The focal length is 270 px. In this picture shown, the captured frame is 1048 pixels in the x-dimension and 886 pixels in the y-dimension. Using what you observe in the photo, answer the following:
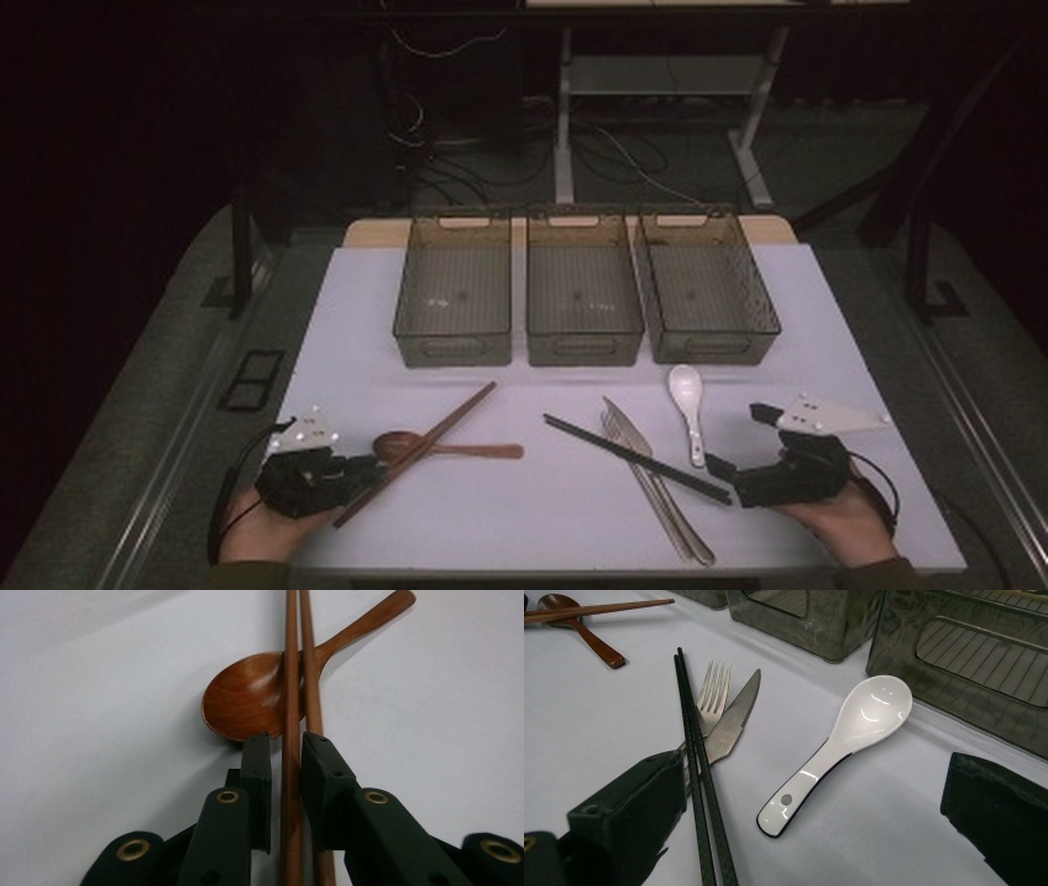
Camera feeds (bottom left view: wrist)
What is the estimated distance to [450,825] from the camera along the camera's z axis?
0.412 ft

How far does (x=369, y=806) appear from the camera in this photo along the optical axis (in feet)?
0.217

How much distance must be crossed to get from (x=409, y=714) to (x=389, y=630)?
0.221ft

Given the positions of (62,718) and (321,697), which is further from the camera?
(321,697)

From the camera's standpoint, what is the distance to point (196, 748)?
125 millimetres

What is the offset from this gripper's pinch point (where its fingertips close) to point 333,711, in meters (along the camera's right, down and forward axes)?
(0.030, -0.022, 0.032)

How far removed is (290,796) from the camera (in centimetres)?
9.3

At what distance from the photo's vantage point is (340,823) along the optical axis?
0.076 meters

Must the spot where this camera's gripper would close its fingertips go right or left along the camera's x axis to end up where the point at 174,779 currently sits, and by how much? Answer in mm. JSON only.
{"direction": "left", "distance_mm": 48}

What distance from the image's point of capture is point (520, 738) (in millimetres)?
156

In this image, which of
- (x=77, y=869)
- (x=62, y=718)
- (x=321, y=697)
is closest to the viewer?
(x=77, y=869)

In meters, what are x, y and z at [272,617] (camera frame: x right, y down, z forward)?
(0.007, -0.077, 0.171)

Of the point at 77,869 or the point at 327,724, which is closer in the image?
the point at 77,869

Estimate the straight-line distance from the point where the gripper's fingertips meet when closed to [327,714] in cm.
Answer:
4.5

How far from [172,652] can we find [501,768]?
0.190 metres

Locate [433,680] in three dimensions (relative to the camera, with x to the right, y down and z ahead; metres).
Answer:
(0.107, -0.036, 0.167)

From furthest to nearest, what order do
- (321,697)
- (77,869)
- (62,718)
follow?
(321,697), (62,718), (77,869)

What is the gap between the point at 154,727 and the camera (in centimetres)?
12.7

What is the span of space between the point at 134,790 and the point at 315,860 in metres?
0.078

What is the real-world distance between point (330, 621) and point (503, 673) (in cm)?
12.2

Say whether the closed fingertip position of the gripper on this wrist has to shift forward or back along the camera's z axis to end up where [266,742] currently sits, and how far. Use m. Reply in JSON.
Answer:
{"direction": "back", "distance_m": 0.021}

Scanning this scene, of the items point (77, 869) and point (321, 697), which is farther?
point (321, 697)

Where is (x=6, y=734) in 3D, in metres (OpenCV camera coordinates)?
(-0.111, -0.001, 0.115)

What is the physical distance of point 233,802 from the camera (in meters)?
0.067

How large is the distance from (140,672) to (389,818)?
0.434 feet

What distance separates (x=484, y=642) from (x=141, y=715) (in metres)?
0.234

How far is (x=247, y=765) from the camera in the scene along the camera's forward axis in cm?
7.9
